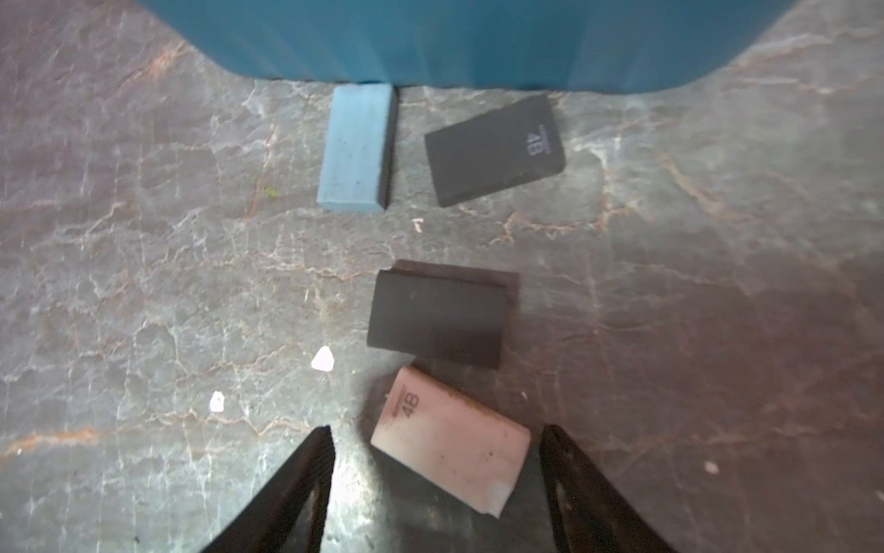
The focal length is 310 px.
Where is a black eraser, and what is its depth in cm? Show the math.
Pixel: (498, 150)
Edges: (430, 169), (557, 131)
Span in the image = sqrt((557 - 430)^2 + (169 - 131)^2) = 133 px
Actual span ≈ 4.3 cm
Depth = focal length * actual span / span in the image = 310 * 4.3 / 133 = 10.0 cm
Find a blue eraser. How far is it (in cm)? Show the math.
Pixel: (354, 177)
Edges: (351, 211), (363, 84)
Span in the image = sqrt((363 - 351)^2 + (211 - 84)^2) = 128 px
Actual span ≈ 4.6 cm
Depth = focal length * actual span / span in the image = 310 * 4.6 / 128 = 11.1 cm
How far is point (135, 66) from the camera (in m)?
0.162
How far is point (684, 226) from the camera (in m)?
0.099
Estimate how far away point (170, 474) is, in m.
0.123
